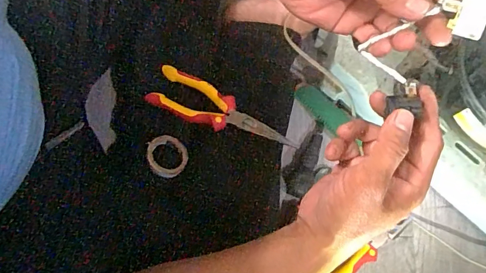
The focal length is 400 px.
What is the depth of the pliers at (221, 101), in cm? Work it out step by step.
Opposite edges: (144, 96), (298, 146)
Physical size across the line of sight ≈ 20.1 cm
Size in pixels = √((298 - 144)² + (146 - 96)²) = 162 px
Depth = focal length · physical size / size in pixels = 400 · 20.1 / 162 = 49.6 cm
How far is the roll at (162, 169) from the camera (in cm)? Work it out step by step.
Opposite edges: (167, 135), (167, 178)
Physical size across the line of sight ≈ 5.4 cm
Size in pixels = 178 - 135 = 43 px
Depth = focal length · physical size / size in pixels = 400 · 5.4 / 43 = 50.2 cm
